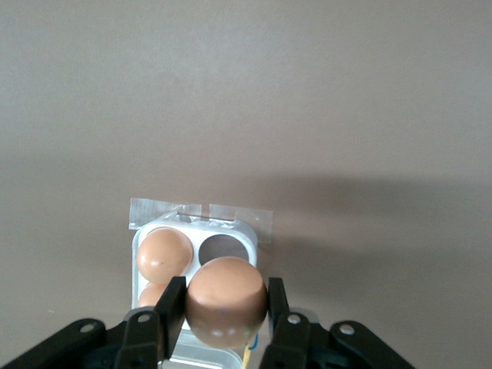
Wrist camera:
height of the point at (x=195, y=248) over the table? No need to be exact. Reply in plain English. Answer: It's 3 cm up.
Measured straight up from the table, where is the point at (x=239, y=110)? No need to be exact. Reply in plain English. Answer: It's 0 cm up.
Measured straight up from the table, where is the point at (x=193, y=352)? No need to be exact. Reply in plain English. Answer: Its height is 6 cm.
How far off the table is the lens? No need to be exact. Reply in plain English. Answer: It's 25 cm up.
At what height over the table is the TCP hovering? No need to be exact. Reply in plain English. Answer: I'd estimate 10 cm.
